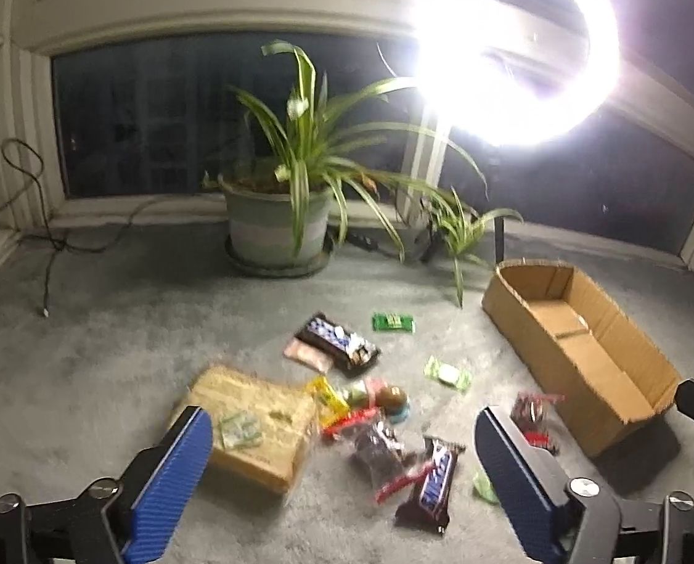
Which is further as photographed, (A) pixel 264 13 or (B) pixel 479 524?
(A) pixel 264 13

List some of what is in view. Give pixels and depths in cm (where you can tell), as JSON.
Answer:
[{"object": "tan bread pack", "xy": [253, 434], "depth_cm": 26.0}, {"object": "potted plant", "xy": [284, 206]}]

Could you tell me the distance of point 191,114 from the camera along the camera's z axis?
1.777 ft

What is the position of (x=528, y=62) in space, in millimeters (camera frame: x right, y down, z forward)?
(284, -351, 477)

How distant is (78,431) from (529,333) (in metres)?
0.466

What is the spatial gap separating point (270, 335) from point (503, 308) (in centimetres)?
27.5

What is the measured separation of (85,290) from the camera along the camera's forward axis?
41.2 centimetres

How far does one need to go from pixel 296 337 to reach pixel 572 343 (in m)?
0.357

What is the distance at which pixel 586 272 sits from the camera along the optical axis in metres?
0.625

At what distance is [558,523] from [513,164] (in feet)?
2.290

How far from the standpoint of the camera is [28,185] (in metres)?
0.481

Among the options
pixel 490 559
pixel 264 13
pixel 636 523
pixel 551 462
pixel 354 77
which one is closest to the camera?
pixel 636 523

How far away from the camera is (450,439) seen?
1.015 ft

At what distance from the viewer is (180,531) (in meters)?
0.209

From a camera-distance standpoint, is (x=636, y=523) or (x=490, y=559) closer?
(x=636, y=523)

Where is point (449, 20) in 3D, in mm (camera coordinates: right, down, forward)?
(113, -293, 338)

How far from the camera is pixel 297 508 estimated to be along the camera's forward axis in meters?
0.243

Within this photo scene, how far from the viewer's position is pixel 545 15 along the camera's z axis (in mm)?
434
